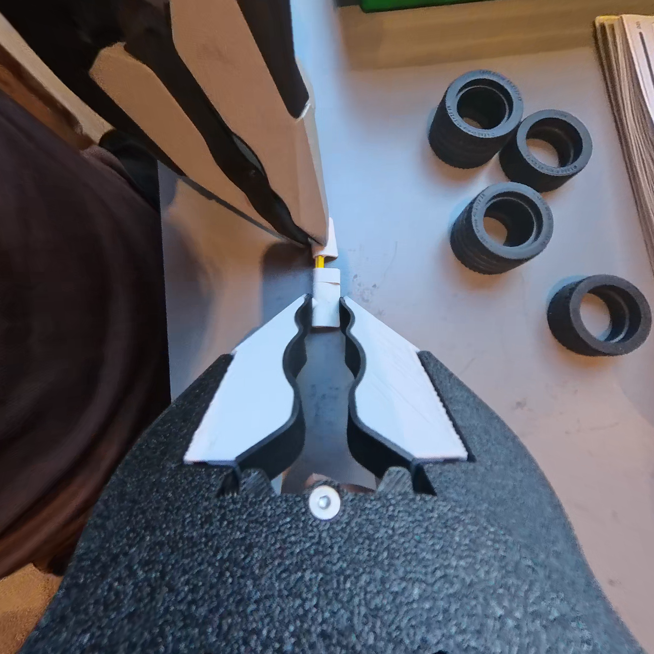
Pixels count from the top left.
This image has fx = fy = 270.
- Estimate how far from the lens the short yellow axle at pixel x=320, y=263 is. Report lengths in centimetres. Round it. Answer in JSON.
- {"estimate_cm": 15}
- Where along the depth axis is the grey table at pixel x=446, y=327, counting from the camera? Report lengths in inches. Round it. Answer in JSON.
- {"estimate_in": 6}
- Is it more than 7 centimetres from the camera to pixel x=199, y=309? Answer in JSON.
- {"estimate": true}
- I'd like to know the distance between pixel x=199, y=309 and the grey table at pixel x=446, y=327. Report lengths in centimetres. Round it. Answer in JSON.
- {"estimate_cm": 14}
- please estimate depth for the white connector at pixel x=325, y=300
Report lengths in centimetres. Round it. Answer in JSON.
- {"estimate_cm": 15}
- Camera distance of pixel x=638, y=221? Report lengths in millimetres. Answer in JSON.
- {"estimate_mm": 162}
